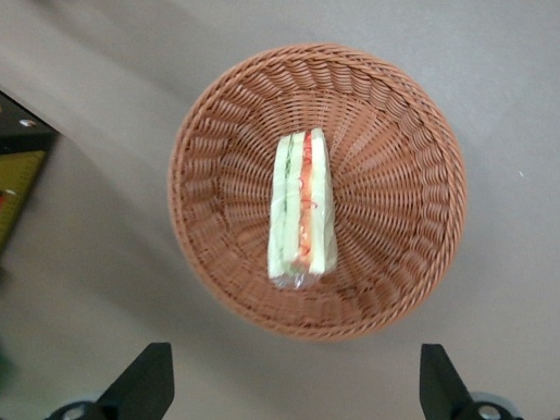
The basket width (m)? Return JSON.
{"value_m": 0.292}
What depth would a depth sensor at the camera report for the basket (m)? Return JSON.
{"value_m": 0.426}
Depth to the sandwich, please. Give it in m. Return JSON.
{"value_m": 0.367}
